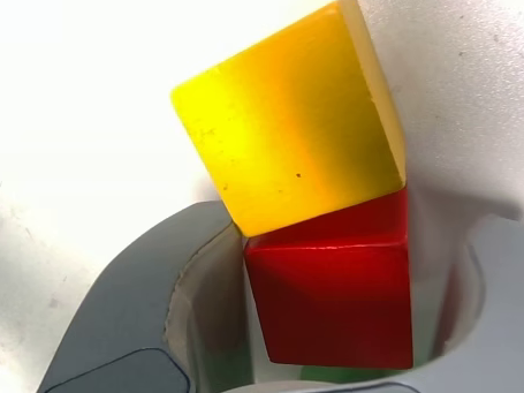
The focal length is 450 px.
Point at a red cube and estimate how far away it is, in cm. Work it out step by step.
Location: (336, 303)
Edge pixels: (251, 283), (408, 278)
Apparent span = √((408 − 251)² + (283 − 278)²) = 157 px
Physical span ≈ 3.9 cm
Distance from the camera = focal length × physical span ÷ apparent span = 450 × 3.9 ÷ 157 = 11.2 cm
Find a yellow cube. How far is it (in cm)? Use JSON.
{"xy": [300, 130], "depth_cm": 9.6}
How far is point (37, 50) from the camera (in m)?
0.147
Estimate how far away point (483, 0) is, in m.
0.106
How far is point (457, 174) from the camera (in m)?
0.129
